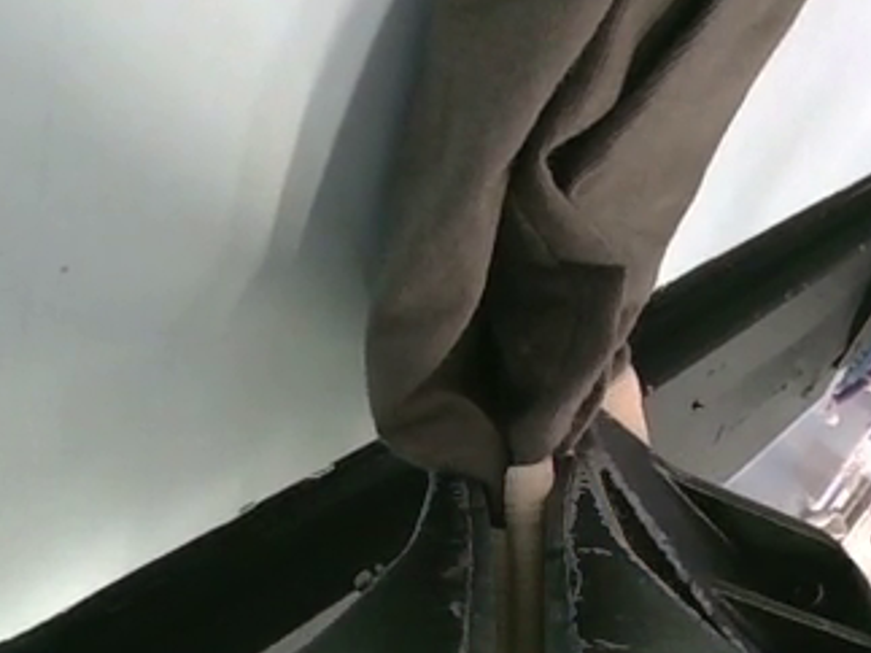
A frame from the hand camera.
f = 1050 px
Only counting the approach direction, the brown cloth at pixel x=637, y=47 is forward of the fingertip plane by 1.7 in.
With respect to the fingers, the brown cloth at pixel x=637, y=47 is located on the right.
